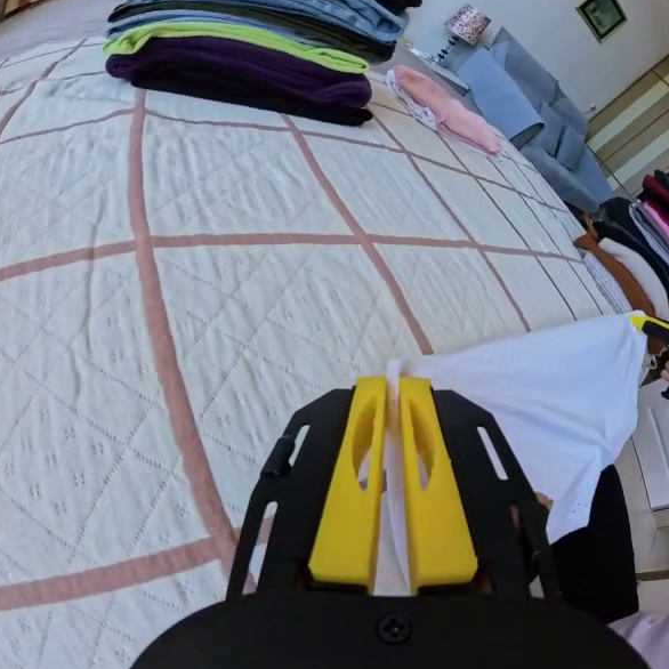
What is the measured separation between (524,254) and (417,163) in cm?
22.3

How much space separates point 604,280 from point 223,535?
889mm

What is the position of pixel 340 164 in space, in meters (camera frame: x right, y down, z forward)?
(0.002, -0.201, 0.357)

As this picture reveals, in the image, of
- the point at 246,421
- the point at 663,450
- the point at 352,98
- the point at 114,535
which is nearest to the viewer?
the point at 114,535

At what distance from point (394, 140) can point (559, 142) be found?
2944 mm

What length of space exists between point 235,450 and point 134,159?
27.1cm

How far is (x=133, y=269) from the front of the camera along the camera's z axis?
19.3 centimetres

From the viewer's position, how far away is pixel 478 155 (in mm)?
649

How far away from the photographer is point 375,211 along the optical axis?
32.9cm

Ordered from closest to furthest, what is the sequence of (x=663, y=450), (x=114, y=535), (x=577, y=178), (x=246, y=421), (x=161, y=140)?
(x=114, y=535)
(x=246, y=421)
(x=161, y=140)
(x=663, y=450)
(x=577, y=178)

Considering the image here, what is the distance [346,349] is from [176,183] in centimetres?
20.4

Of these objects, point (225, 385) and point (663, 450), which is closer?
point (225, 385)

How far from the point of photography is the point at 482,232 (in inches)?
16.51

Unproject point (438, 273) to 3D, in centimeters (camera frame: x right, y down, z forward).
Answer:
(10.5, -6.5, 31.6)

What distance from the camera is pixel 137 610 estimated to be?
100 mm

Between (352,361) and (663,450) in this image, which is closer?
(352,361)

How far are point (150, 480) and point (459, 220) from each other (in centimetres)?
43.5

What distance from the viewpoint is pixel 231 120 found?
13.01 inches

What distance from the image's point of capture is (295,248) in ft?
0.840

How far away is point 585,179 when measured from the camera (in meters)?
2.386

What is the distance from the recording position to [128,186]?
0.743 feet

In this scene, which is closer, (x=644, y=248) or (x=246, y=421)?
(x=246, y=421)

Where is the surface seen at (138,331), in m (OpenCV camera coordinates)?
(-0.116, -0.005, 0.174)
